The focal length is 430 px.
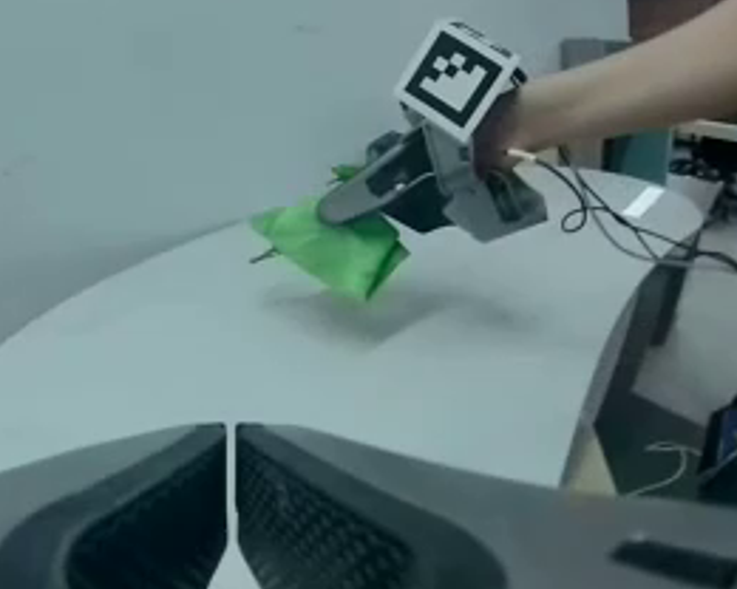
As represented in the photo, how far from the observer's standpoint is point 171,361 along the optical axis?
1.275 ft

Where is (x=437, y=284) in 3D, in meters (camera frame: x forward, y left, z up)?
(0.527, -0.082, 0.011)

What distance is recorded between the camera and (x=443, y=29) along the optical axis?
11.03 inches

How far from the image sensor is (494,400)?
0.37 meters

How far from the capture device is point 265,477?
95 millimetres

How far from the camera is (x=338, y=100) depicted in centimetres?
74.9

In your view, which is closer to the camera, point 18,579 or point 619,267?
point 18,579

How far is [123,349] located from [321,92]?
1.857ft

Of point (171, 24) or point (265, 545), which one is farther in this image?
point (171, 24)

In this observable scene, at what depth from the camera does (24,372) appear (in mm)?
345

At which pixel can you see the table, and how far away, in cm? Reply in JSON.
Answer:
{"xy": [248, 363], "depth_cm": 39.6}

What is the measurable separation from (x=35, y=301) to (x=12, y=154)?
224 mm

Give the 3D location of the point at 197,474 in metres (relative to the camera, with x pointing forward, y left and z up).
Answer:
(0.088, 0.035, -0.041)

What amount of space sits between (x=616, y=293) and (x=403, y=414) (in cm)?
30.9

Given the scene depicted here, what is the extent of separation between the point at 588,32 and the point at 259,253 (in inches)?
63.44

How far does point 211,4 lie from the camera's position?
1.695 ft

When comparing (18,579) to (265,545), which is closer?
(18,579)

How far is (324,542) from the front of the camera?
3.10 inches
